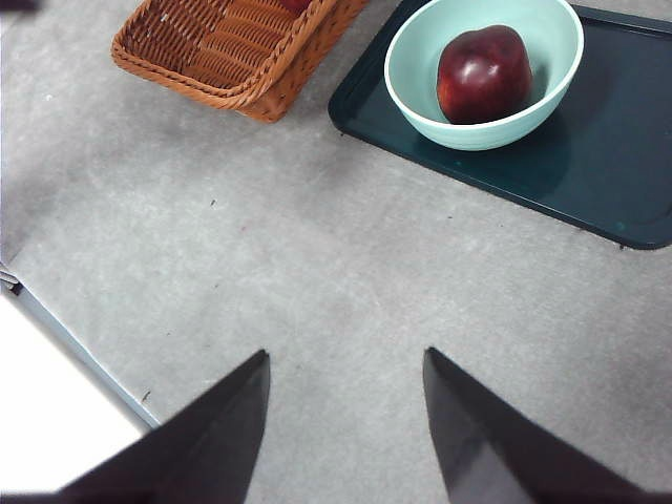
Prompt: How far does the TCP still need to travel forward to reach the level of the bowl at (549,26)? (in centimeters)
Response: ~23.4 cm

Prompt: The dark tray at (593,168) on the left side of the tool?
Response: Nope

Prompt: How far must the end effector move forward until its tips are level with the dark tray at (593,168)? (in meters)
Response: ~0.197 m

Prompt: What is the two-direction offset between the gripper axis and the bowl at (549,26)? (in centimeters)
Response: Right: 13.2 cm / up: 9.6 cm

